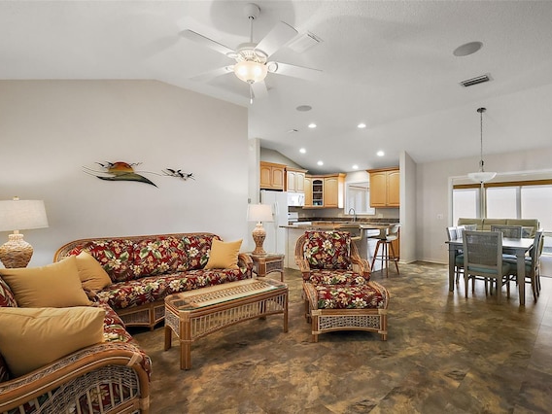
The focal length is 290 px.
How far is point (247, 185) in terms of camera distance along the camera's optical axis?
15.3 feet

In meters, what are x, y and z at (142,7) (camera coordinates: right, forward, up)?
(-1.03, 2.24, 1.54)

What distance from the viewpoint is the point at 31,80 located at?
2989 mm

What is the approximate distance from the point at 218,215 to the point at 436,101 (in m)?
3.66

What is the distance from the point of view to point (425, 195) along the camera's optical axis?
6.47 meters

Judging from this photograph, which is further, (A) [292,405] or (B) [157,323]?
(B) [157,323]

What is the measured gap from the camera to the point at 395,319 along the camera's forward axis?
10.2 ft

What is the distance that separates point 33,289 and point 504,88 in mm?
5437

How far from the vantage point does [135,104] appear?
11.8 feet

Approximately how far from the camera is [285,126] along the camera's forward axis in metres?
5.48

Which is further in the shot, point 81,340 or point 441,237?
point 441,237

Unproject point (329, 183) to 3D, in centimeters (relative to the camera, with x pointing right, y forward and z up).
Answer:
(151, 786, 66)

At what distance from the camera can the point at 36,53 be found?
2.64 metres

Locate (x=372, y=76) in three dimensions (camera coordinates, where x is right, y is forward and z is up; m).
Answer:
(1.16, 3.36, 1.56)

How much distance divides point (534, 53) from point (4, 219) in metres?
5.20

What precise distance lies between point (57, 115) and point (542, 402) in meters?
4.75

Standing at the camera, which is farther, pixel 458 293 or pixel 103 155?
pixel 458 293

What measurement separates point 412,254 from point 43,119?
676 centimetres

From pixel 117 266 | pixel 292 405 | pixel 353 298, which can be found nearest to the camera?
pixel 292 405

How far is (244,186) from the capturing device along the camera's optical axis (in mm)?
4618

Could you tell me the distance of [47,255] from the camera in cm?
302

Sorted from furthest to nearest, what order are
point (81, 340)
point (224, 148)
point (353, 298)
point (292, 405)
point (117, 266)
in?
point (224, 148), point (117, 266), point (353, 298), point (292, 405), point (81, 340)

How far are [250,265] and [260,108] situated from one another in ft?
8.33
